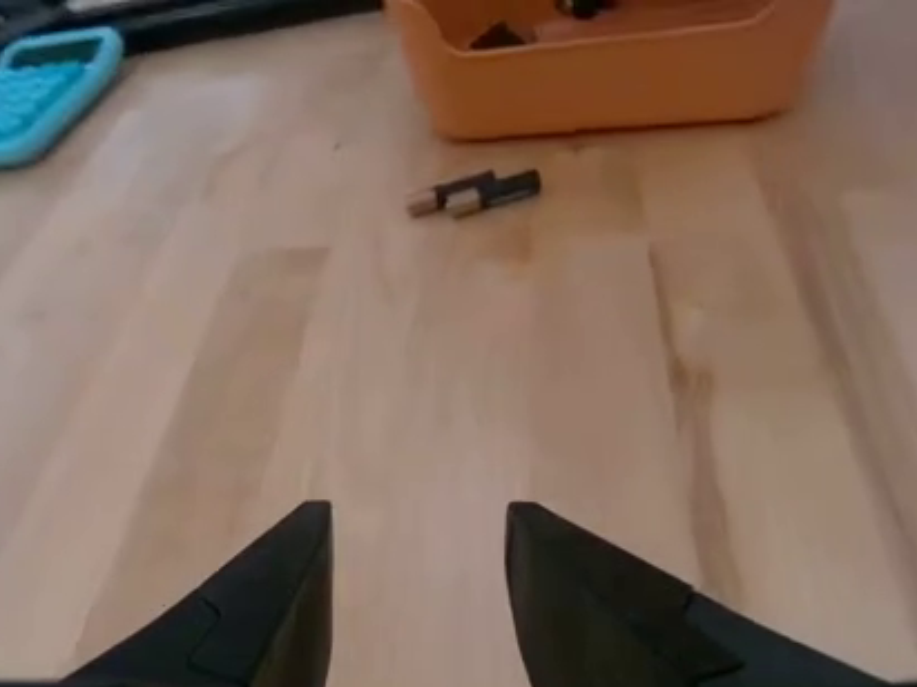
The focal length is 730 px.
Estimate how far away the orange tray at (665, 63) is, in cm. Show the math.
Real span ≈ 17.4 cm
Edges: (411, 69), (804, 69)
Apparent span = 804 − 411 = 393 px
Distance = focal length × real span ÷ apparent span = 730 × 17.4 ÷ 393 = 32.3 cm
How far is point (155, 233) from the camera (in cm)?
38.7
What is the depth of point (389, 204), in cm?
35.5
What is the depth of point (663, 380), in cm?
24.6
